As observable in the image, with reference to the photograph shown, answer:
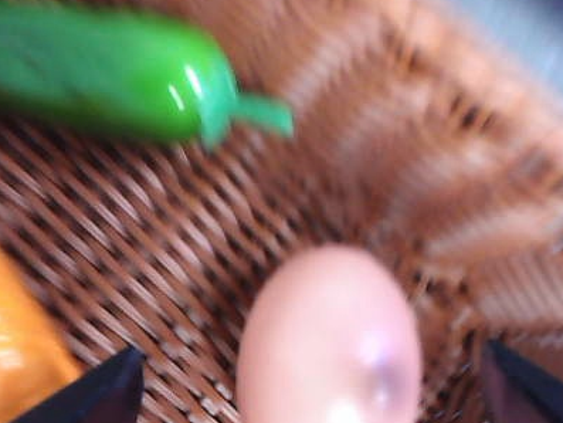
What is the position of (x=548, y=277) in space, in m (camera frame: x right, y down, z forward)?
(0.067, 0.017, 0.159)

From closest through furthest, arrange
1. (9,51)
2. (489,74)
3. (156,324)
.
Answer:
(489,74) < (9,51) < (156,324)

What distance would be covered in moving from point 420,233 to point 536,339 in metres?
0.042

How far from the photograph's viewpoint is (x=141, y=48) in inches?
5.99

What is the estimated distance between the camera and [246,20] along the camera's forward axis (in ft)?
0.547

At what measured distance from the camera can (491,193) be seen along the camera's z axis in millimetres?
154

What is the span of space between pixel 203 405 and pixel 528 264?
9.4 centimetres

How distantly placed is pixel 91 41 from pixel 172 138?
0.094 ft

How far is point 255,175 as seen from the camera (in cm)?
18.6

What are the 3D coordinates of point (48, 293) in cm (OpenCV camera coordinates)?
(-6.2, 2.2, 17.8)

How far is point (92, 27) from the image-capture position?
0.511 feet

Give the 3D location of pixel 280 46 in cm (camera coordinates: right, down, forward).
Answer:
(0.0, -4.2, 16.5)

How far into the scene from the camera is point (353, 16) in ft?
0.473

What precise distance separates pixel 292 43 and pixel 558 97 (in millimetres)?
95

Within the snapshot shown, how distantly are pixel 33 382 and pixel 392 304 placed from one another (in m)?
0.080

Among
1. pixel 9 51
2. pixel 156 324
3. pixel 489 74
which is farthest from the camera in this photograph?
pixel 156 324

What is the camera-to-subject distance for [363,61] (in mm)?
151

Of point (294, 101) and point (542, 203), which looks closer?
point (542, 203)

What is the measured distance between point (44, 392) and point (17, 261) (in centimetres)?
4.9

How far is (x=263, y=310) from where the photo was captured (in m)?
0.155

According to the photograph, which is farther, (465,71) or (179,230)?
(179,230)

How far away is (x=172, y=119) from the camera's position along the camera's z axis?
15.4 cm
